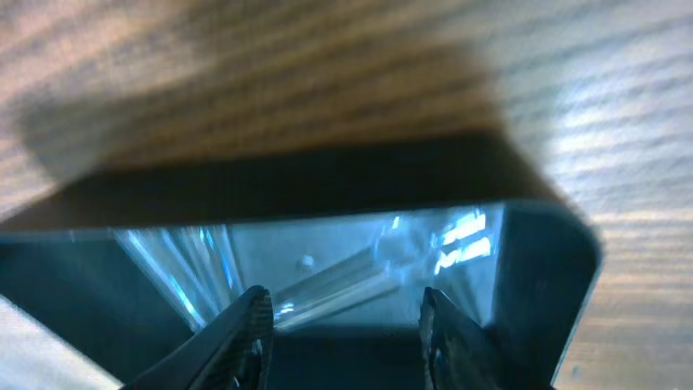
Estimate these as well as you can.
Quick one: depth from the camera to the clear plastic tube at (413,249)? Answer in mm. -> 144
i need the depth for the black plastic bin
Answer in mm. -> 136
